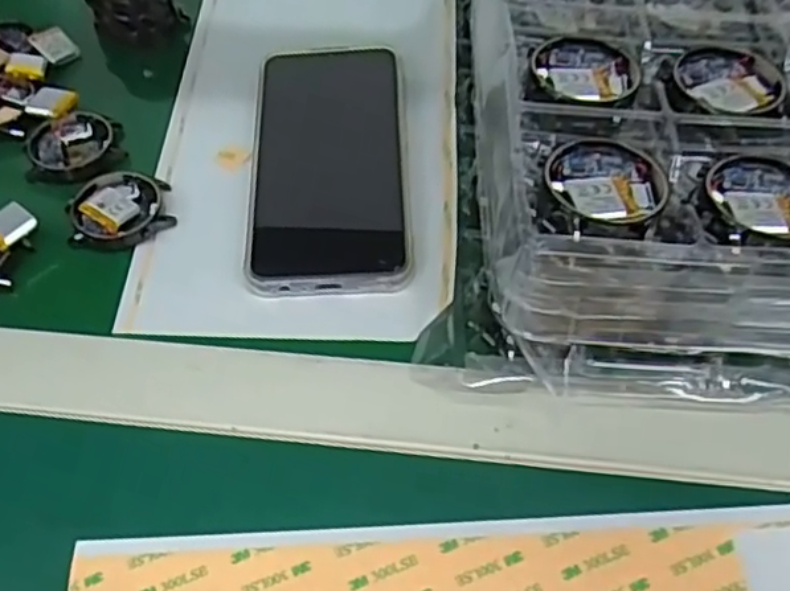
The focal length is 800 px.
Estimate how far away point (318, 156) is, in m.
0.40
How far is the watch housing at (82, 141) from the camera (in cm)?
42.9
